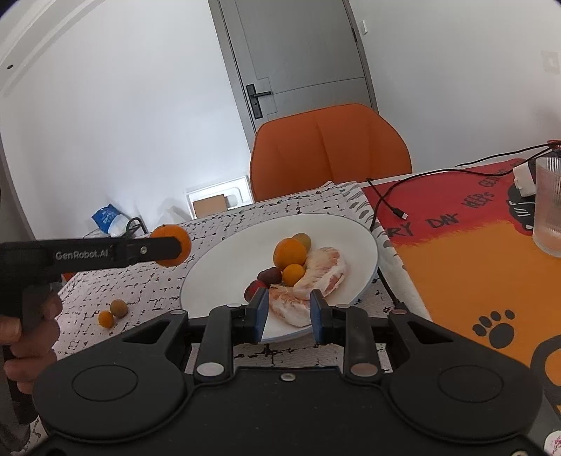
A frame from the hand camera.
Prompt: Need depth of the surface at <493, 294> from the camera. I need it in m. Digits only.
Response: 0.187

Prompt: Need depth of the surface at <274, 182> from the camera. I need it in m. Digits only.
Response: 0.715

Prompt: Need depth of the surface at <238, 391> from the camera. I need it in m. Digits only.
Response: 0.049

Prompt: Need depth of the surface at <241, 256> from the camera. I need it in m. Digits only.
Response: 0.324

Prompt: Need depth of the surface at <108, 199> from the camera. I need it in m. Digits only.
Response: 1.783

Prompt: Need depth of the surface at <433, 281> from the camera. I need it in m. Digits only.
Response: 0.231

